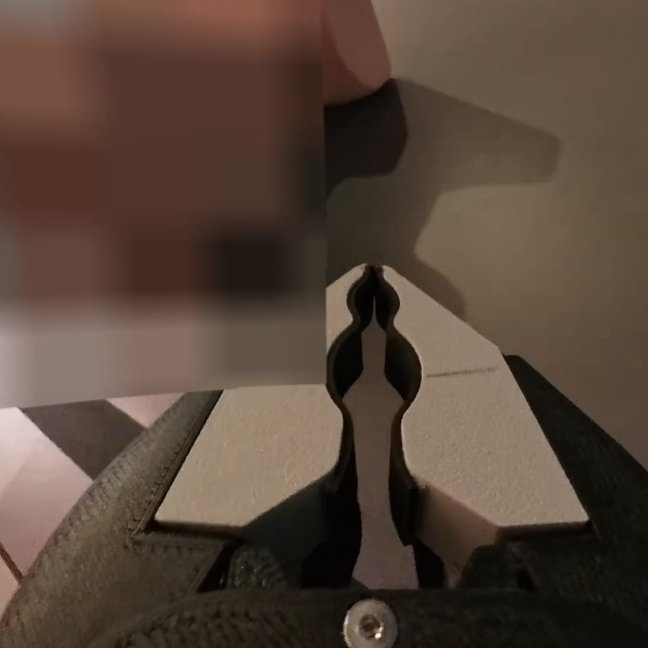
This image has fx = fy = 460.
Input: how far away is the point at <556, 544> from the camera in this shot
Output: 6.0 centimetres
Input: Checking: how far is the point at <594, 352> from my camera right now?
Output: 22.0 centimetres
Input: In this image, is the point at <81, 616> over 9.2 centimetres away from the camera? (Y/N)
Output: N
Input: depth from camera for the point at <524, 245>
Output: 26.8 centimetres
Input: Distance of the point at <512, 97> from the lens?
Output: 33.2 centimetres
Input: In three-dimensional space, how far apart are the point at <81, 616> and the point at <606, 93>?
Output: 37.7 centimetres
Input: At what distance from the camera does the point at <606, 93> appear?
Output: 29.0 centimetres
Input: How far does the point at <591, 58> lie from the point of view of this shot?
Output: 31.2 centimetres
